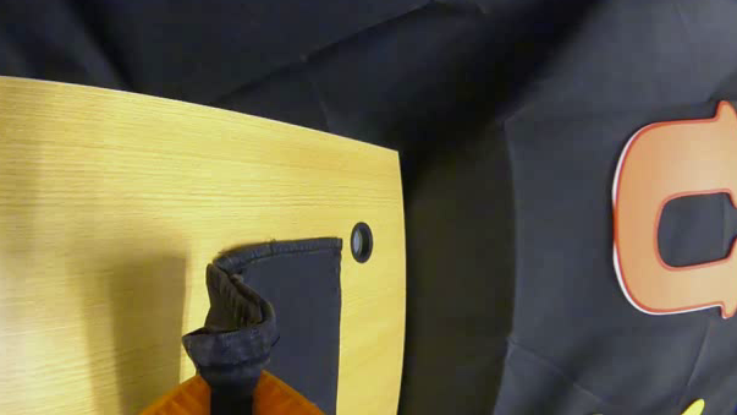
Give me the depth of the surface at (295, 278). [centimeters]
Approx. 38.6 cm.
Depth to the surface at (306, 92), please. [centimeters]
Approx. 71.9 cm.
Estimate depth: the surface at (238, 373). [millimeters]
Approx. 122 mm.
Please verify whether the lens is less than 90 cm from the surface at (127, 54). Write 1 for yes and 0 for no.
1
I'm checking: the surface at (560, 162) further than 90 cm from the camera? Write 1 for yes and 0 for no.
0
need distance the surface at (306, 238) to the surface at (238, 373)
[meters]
Approx. 0.301 m.
